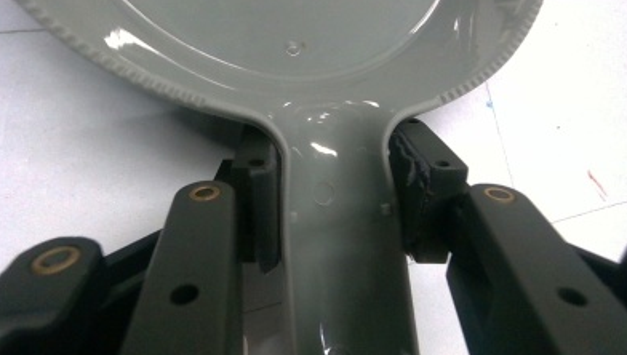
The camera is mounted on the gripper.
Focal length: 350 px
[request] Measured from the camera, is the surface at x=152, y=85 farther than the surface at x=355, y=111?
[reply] No
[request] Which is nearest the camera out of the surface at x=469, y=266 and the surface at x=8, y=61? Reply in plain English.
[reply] Of the surface at x=469, y=266 and the surface at x=8, y=61, the camera is closer to the surface at x=469, y=266.
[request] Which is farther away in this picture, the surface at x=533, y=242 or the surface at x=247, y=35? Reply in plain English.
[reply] Seen from the camera, of the surface at x=533, y=242 and the surface at x=247, y=35 the further one is the surface at x=247, y=35.
